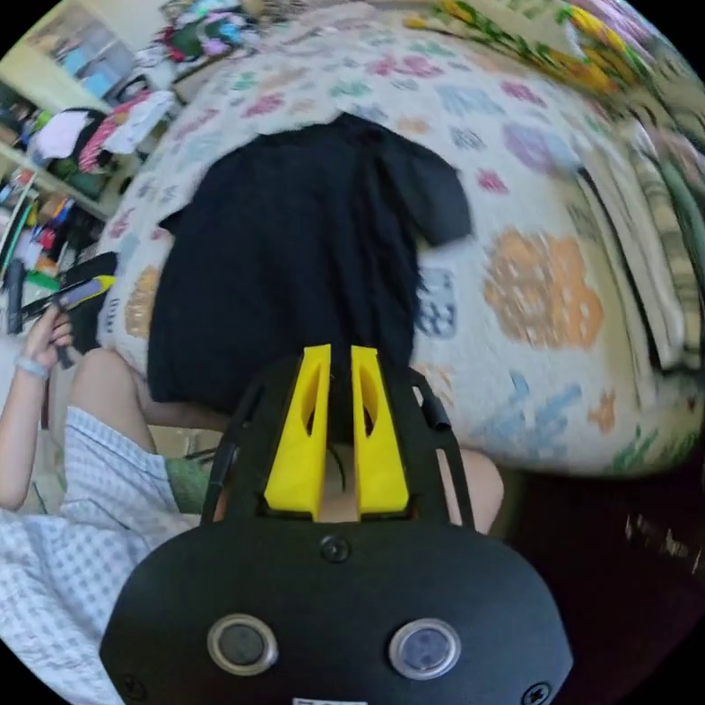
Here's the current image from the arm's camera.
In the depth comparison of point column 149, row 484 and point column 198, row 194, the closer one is point column 149, row 484.
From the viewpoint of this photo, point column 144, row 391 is 18.5 in away.
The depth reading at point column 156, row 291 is 15.5 in.
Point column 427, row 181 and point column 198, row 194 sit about 18.7 in from each other.
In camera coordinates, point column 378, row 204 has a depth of 12.8 in.
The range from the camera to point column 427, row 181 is 12.3 in.
